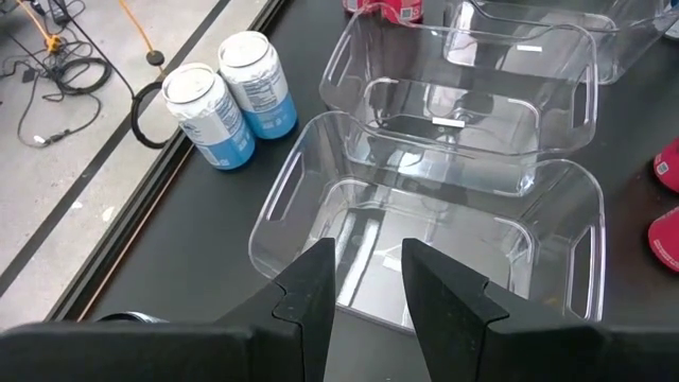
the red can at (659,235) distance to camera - 330 mm
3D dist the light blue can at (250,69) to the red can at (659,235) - 437 mm
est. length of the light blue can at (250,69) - 127 mm
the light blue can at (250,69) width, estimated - 60 mm
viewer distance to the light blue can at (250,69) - 355 mm
